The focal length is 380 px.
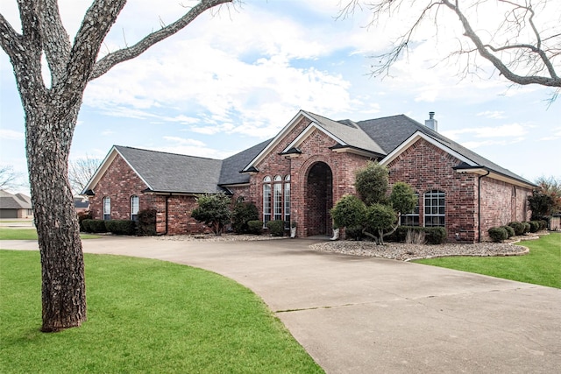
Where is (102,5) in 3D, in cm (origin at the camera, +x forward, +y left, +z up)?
(516, 244, 248)

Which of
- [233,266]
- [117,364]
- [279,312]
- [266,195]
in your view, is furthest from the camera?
[266,195]

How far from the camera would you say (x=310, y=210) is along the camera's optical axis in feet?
69.3

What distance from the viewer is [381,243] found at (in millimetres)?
15281

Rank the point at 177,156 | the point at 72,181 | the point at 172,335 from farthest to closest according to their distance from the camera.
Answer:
the point at 72,181
the point at 177,156
the point at 172,335

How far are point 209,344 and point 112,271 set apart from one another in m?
6.04

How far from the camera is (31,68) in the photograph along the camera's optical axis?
5227 mm

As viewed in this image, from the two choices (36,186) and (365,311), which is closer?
(36,186)

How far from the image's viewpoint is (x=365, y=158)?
1984 centimetres

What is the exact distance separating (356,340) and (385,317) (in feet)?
3.98

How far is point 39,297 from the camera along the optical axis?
725cm

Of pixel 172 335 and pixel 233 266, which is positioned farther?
pixel 233 266

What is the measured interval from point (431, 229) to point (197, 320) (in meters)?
12.5

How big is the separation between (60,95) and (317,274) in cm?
696

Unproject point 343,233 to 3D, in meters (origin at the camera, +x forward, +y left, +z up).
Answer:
(18.66, -3.10, -2.30)

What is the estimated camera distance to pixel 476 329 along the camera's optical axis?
5508 mm

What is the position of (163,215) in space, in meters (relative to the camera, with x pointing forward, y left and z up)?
(22.75, 7.07, -1.69)

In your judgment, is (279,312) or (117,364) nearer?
(117,364)

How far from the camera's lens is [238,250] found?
1472cm

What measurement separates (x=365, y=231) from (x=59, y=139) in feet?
41.9

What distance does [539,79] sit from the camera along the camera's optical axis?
6.41 metres

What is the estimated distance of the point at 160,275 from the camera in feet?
30.5

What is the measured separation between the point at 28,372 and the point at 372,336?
4166 mm
